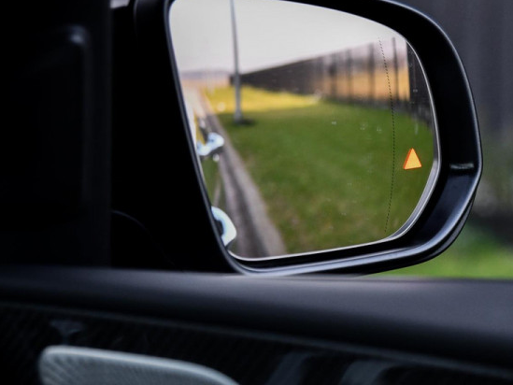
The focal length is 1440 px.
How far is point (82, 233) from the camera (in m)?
0.794
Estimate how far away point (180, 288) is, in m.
0.755
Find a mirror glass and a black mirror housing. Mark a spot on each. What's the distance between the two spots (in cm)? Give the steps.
Mirror glass: pixel (302, 122), depth ≈ 87.3 cm
Black mirror housing: pixel (165, 109), depth ≈ 82.6 cm
Gap in the image plane ≈ 7.9 cm
Depth gap = 87.3 - 82.6 = 4.7 cm
Total distance = √(gap in the image plane² + depth gap²) = √(7.9² + 4.7²) = 9.2 cm
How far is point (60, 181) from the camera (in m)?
0.772
